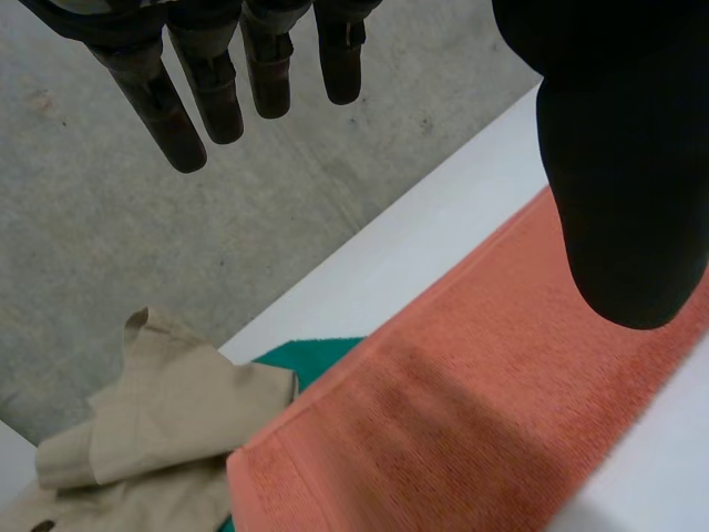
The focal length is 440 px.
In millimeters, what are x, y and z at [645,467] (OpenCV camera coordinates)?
(132, 90, 197)

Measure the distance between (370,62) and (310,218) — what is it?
0.889 feet

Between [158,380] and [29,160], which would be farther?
[29,160]

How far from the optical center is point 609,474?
0.658ft

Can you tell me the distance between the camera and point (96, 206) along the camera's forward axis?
0.590m

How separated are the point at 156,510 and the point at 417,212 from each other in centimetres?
47.6

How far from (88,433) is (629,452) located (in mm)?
379

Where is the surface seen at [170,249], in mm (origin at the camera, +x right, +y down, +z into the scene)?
(-271, -29, 634)

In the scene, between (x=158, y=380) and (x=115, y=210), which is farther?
(x=115, y=210)

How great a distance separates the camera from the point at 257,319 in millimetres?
669

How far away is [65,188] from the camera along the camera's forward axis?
573 mm

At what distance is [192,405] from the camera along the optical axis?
0.369 metres

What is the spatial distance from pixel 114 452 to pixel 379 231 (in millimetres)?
447

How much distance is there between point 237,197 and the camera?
0.658 m

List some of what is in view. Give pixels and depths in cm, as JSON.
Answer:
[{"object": "cloth", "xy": [305, 359], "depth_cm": 41.6}, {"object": "garment", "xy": [145, 433], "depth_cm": 34.6}]

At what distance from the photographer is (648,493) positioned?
18.7 cm

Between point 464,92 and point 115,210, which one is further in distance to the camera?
point 464,92

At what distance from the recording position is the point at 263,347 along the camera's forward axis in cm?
56.0
